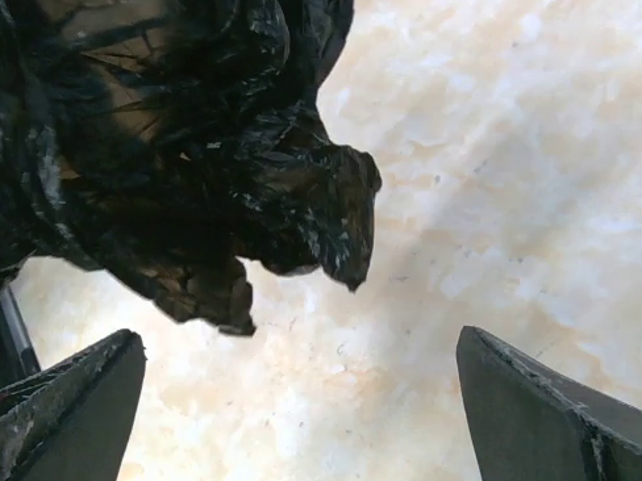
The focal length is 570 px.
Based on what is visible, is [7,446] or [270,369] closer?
[7,446]

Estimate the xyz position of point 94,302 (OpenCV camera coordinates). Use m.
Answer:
(-0.179, 0.049, 0.444)

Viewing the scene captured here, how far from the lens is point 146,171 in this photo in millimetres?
158

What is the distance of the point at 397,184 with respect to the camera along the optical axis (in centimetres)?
36.1

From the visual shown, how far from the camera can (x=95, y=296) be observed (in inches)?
17.64

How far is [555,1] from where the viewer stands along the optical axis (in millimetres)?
379

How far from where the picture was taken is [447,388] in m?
0.278

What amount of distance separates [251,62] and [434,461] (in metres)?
0.198

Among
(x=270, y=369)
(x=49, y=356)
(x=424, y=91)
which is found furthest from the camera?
(x=49, y=356)

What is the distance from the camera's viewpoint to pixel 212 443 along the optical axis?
32.5cm

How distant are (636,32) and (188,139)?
11.68 inches

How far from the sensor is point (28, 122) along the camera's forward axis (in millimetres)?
141

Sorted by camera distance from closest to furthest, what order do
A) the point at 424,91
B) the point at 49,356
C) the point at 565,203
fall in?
the point at 565,203 → the point at 424,91 → the point at 49,356

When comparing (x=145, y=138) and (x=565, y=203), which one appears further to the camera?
(x=565, y=203)

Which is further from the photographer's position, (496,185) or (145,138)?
(496,185)

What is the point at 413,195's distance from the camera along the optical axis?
352 mm

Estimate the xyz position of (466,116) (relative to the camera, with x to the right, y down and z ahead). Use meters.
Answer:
(0.092, -0.078, 0.364)

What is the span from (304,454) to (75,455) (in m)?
0.209

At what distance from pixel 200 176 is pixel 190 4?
0.047 meters

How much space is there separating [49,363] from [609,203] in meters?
0.401

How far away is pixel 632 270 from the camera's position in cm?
26.7

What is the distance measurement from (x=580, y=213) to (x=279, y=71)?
195 mm

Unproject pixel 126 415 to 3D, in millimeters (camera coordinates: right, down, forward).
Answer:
(-46, 42, 133)
